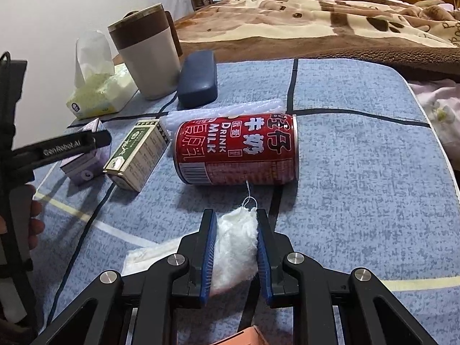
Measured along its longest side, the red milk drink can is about 8.3 centimeters.
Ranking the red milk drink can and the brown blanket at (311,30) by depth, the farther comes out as the brown blanket.
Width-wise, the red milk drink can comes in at 4.6 centimeters.
